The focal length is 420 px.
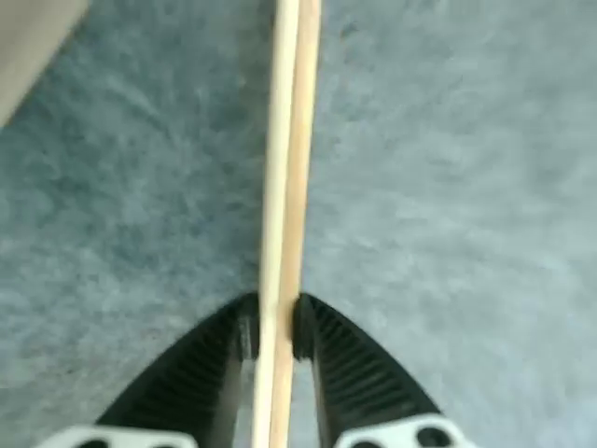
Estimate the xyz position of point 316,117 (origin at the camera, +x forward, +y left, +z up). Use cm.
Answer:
(13.1, -0.2, 3.3)

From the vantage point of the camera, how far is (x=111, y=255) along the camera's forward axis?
0.125 m

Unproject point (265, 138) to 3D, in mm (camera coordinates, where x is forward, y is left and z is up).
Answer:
(129, 14, 26)

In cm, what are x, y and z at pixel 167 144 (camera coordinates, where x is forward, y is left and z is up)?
(12.2, 4.1, 2.3)

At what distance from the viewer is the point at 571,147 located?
6.12 inches

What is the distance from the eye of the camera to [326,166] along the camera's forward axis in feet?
0.440

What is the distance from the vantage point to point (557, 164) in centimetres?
15.6

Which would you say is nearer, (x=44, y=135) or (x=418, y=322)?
(x=44, y=135)

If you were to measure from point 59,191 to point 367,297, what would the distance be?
101 millimetres

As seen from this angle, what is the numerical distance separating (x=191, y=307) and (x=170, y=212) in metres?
0.031

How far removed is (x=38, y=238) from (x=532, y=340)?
0.581 feet

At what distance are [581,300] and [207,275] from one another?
148 mm

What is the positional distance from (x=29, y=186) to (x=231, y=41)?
0.227 feet

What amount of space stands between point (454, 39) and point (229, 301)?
0.110m

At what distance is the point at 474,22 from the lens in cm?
13.5

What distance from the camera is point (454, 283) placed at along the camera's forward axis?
155mm

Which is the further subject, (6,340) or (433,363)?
(433,363)

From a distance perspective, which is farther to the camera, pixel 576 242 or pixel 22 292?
pixel 576 242

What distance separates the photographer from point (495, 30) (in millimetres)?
137

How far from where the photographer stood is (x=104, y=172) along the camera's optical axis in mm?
121

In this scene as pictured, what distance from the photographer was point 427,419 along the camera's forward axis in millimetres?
79
